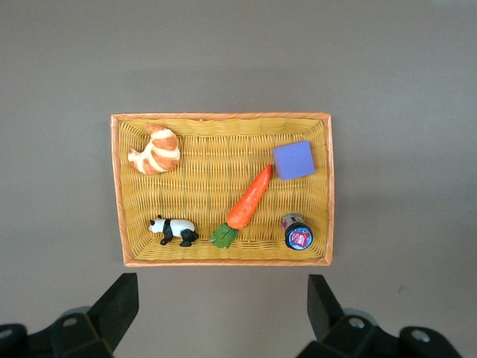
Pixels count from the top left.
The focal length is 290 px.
[INFO] gap fingertips the orange-rimmed yellow tray at (223, 260): 39.1 centimetres
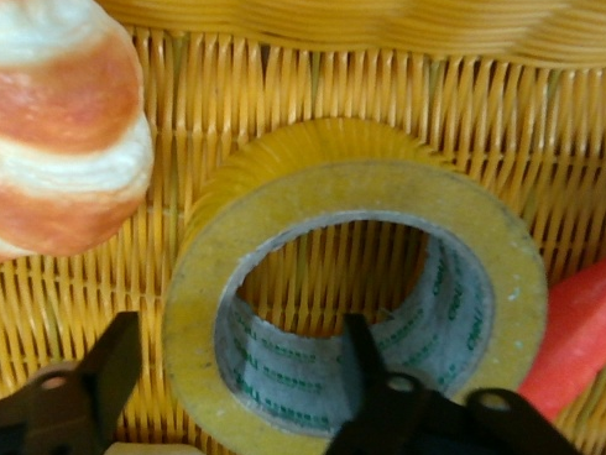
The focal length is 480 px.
[INFO] gap fingertips the tape at (358, 283): 5.6 centimetres
